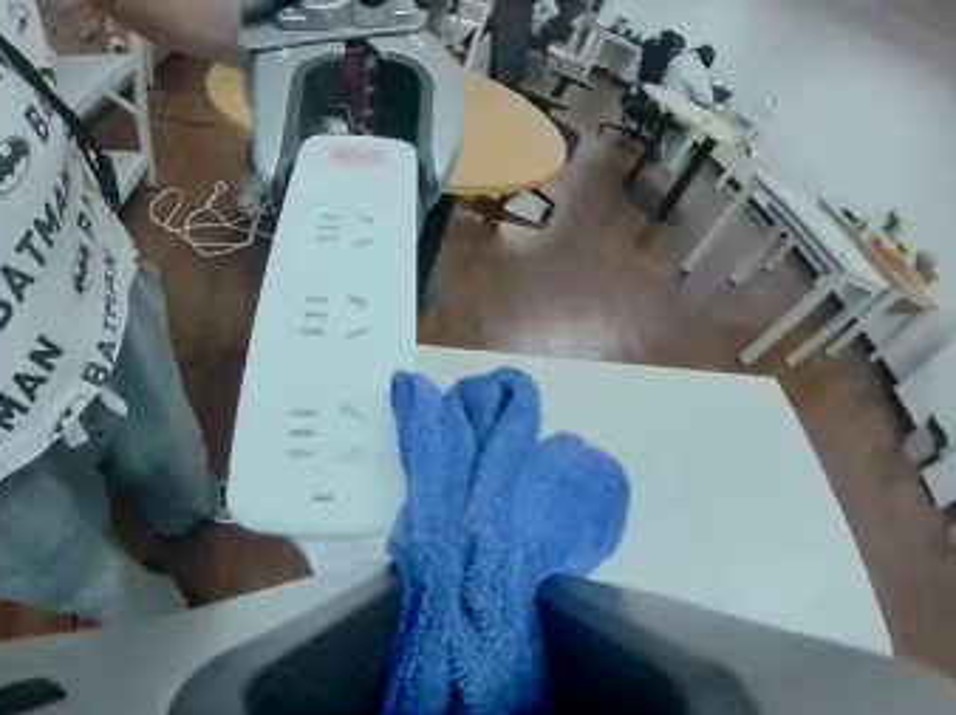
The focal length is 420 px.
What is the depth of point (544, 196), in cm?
239.1
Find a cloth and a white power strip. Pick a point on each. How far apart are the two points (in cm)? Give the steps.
Cloth: at (504, 510), depth ≈ 10.0 cm
White power strip: at (315, 464), depth ≈ 11.3 cm
Difference across the image ≈ 5.2 cm
Depth difference = 11.3 - 10.0 = 1.3 cm
Distance = √(difference across the image² + depth difference²) = √(5.2² + 1.3²) = 5.4 cm
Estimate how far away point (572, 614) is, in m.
0.08
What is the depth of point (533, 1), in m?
1.66
